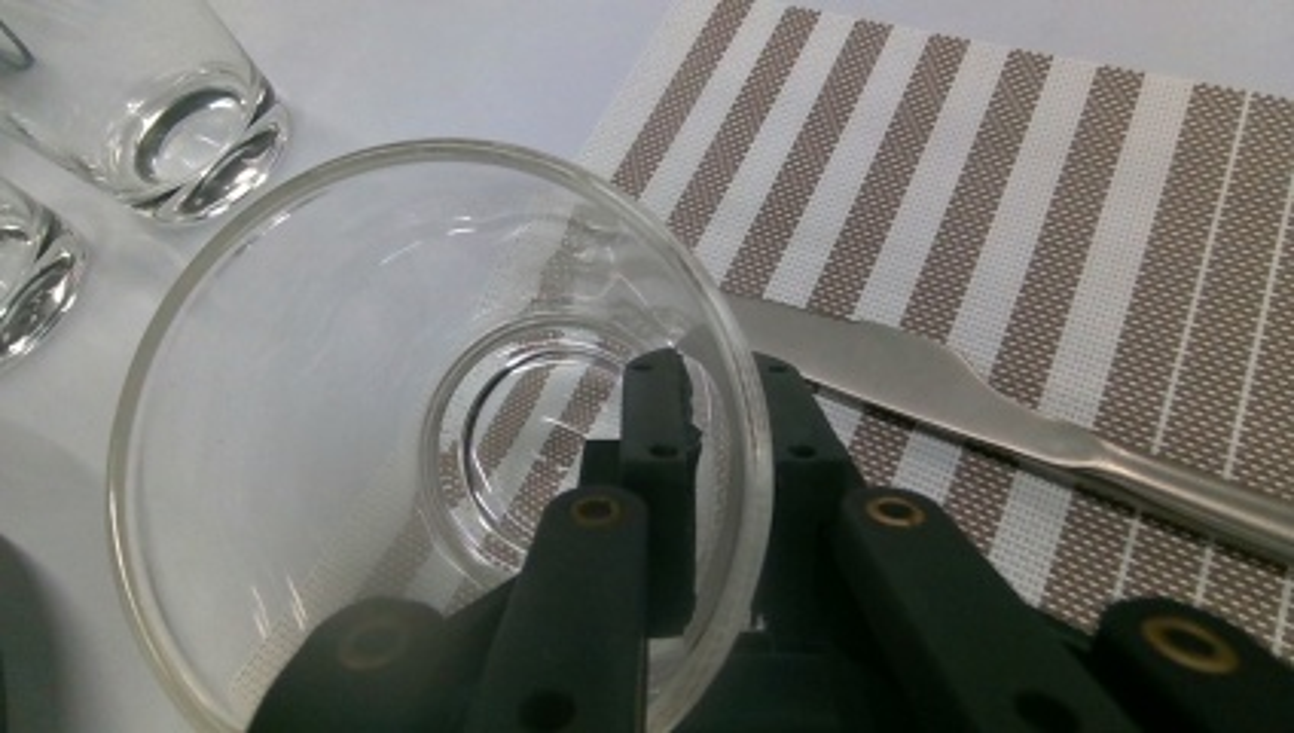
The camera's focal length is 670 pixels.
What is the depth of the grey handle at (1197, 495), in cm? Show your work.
Actual size ≈ 1.1 cm
Edges: (1188, 523), (1205, 474)
Apparent size = √((1205 - 1188)² + (523 - 474)²) = 52 px
Distance = focal length · actual size / apparent size = 670 · 1.1 / 52 = 14.2 cm
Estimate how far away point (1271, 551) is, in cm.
12.7
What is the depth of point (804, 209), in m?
0.179
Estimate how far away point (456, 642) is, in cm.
6.0
